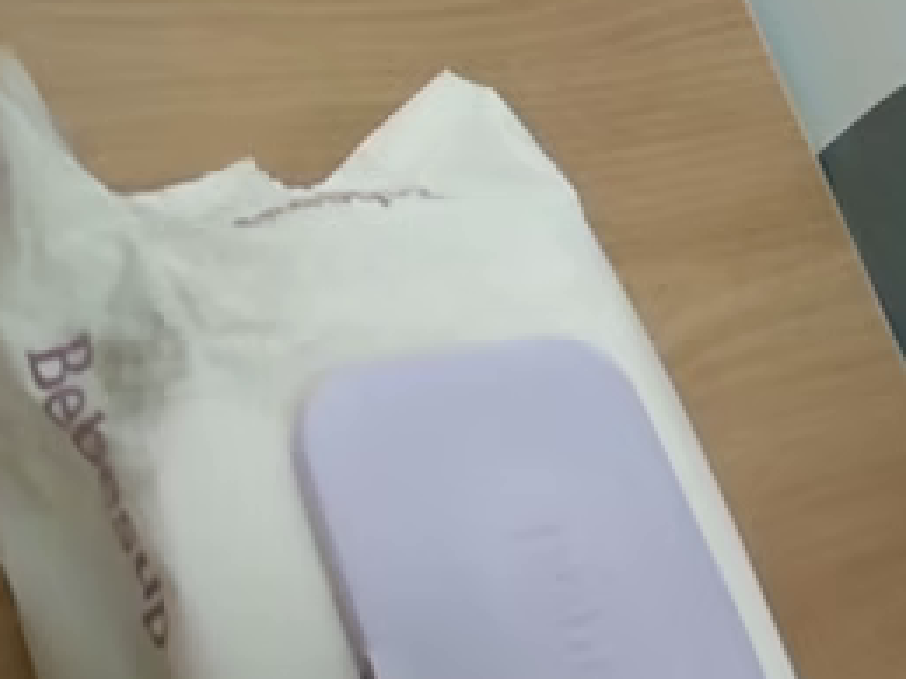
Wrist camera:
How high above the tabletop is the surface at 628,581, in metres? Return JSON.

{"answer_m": 0.084}

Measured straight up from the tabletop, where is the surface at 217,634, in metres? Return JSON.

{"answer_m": 0.072}

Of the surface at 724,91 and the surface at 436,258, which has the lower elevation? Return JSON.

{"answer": "surface at 724,91"}

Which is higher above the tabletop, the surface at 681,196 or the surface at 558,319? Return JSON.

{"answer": "surface at 558,319"}

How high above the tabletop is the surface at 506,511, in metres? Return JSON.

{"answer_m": 0.082}

